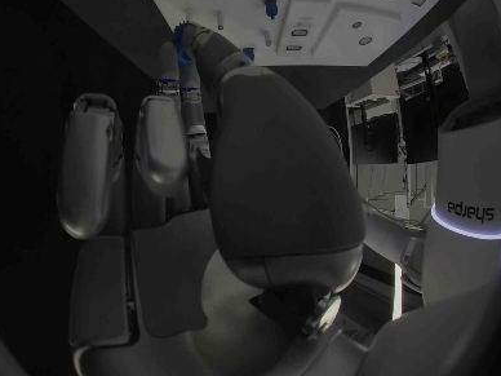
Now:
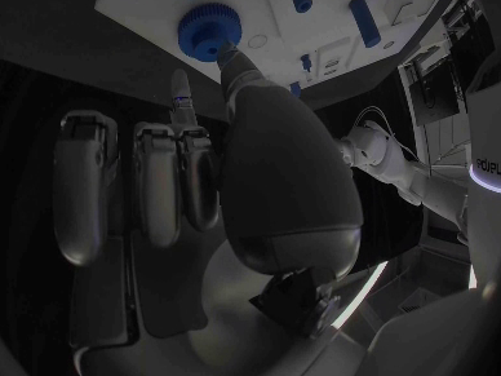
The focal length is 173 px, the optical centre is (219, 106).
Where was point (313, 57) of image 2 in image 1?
[280, 4]
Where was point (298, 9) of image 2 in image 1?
out of view
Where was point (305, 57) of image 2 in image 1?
[271, 0]
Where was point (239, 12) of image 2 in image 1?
out of view
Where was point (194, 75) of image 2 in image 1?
out of view
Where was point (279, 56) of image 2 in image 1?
out of view
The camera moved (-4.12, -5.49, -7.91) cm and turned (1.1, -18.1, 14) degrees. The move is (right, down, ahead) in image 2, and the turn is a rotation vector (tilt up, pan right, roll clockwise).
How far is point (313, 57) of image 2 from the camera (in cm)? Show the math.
Match in image 1: (280, 4)
Lens distortion: too large to triangulate
Estimated depth ≈ 24.7 cm
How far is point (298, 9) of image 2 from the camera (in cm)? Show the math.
Match in image 1: out of view, so can't triangulate
Estimated depth ≈ 11.0 cm
